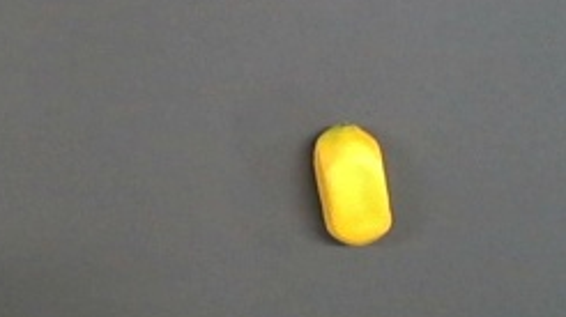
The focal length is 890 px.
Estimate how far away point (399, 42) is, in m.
0.609
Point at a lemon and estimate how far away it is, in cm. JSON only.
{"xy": [353, 182], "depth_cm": 57.7}
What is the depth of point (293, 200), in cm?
62.0
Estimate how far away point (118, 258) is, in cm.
62.5
